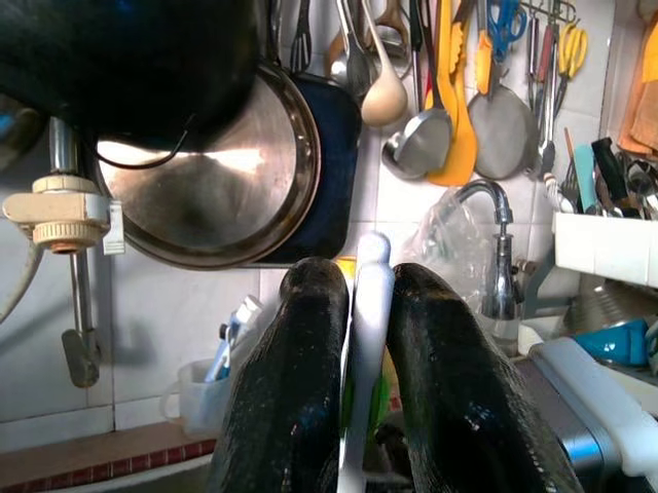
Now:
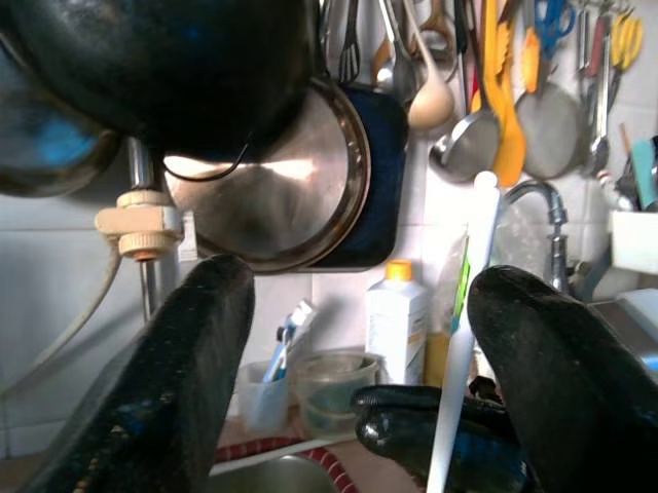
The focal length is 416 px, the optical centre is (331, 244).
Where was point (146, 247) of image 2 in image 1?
[65, 237]
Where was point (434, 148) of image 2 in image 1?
[387, 144]
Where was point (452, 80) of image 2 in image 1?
[407, 77]
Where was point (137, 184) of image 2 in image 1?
[57, 168]
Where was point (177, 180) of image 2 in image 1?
[112, 167]
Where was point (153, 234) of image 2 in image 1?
[73, 223]
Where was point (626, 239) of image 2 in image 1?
[567, 240]
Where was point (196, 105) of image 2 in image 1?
[128, 85]
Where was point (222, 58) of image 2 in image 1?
[157, 35]
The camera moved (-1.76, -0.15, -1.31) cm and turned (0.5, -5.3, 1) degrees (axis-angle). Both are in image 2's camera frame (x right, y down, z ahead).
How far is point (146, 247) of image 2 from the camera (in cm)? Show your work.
Same point in image 1: (65, 237)
Lens distortion: small
Without the rotation = (65, 237) rotated by (-0.5, 5.3, -1) degrees = (116, 245)
Disparity in x = 116 - 146 = -30 px
Pixels from centre = 116 - 331 = -215 px
Depth = (focal length × move right - pixels from centre × move ahead) / disparity = (416 × (-1.76) - (-215) × (-1.31)) / (-30) = (-732.16 - 281.65) / (-30) = -1013.81 / (-30) = 33.8 cm
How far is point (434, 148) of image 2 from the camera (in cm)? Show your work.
Same point in image 1: (387, 144)
Lens distortion: small
Without the rotation = (387, 144) rotated by (-0.5, 5.3, -1) degrees = (425, 145)
Disparity in x = 425 - 434 = -9 px, too small to triangulate
Depth ≈ 62.3 cm
